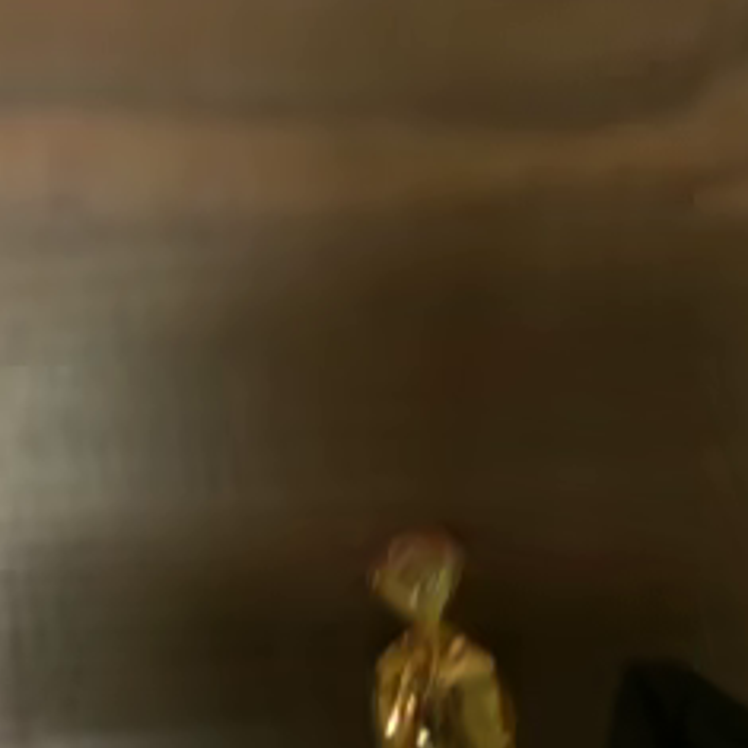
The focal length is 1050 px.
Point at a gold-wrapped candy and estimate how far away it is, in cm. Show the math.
Location: (437, 695)
Endpoints: (377, 716), (510, 716)
Span in pixels = 510 − 377 = 133 px
True span ≈ 2.0 cm
Depth = focal length × true span ÷ span in pixels = 1050 × 2.0 ÷ 133 = 15.8 cm
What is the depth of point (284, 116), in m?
0.172
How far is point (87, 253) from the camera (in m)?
0.168
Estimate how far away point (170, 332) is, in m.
0.168
